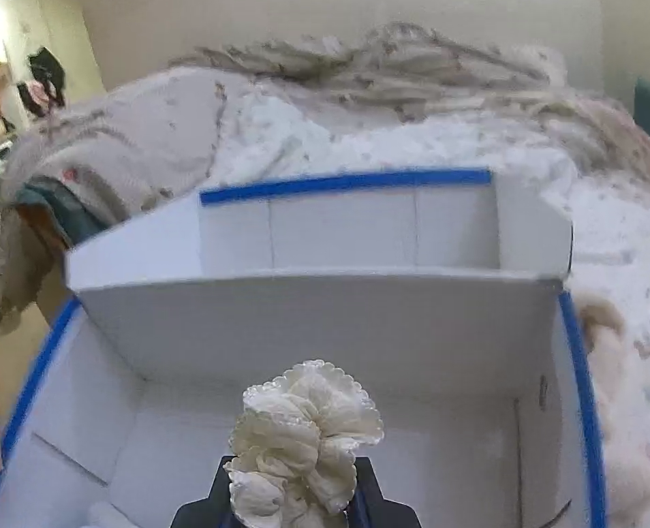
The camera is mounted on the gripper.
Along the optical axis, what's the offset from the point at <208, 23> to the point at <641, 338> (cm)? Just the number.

-106.8

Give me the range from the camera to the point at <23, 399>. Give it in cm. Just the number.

21.2

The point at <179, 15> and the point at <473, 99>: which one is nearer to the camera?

point at <473, 99>

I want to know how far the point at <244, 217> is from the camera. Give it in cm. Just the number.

47.9

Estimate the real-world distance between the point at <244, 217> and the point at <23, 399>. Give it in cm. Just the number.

31.6

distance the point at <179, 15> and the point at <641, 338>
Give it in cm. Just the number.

175.0

